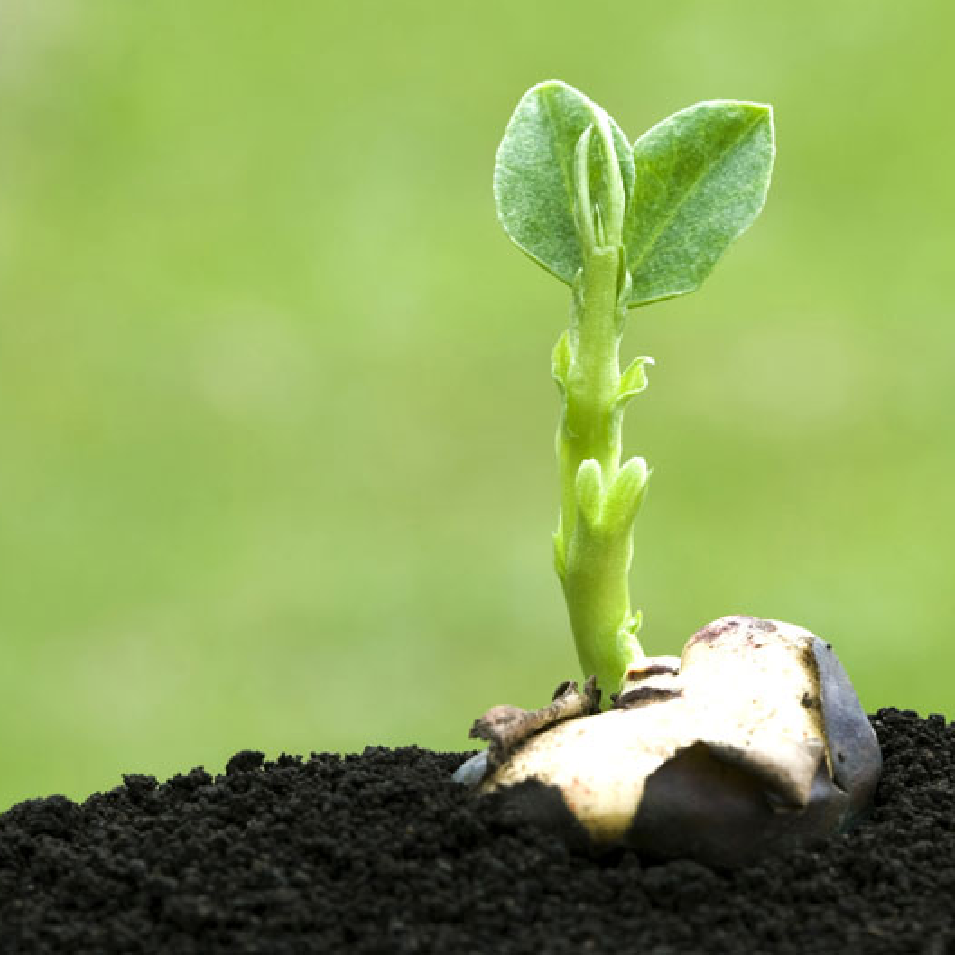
Quick one: depth of the green stem at pixel (598, 432), in millimetres?
177 mm
distance camera the green leaf at pixel (695, 194)
(in millimetres)
182 mm
How much length does the green stem at pixel (598, 432) have, in millimetres?
34 mm
